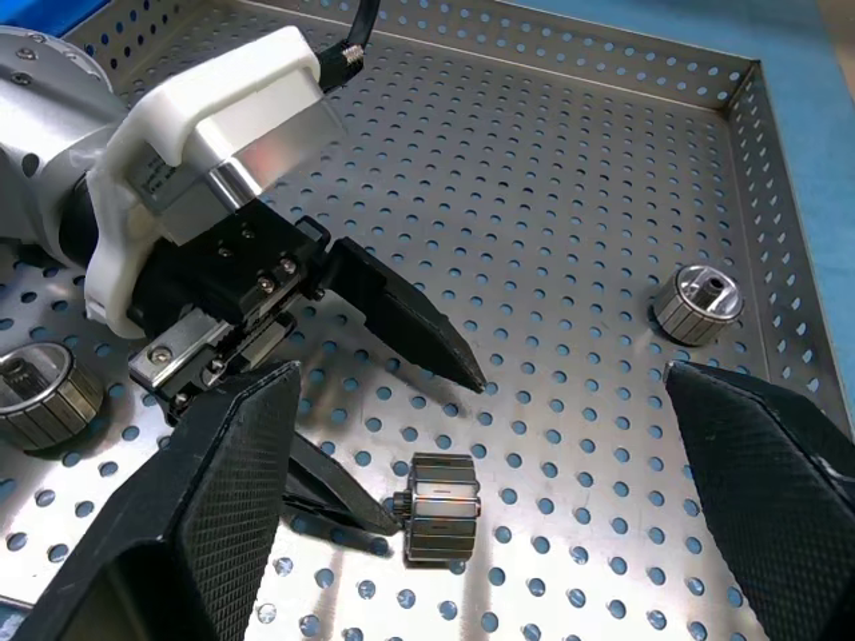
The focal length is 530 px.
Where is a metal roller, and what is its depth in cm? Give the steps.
Location: (699, 301)
Endpoints: (668, 334), (726, 275)
Size in pixels = √((726 - 668)² + (334 - 275)²) = 83 px
Physical size ≈ 3.9 cm
Depth = focal length · physical size / size in pixels = 530 · 3.9 / 83 = 24.9 cm
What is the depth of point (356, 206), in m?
0.289
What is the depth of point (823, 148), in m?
0.364
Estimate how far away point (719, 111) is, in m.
0.382
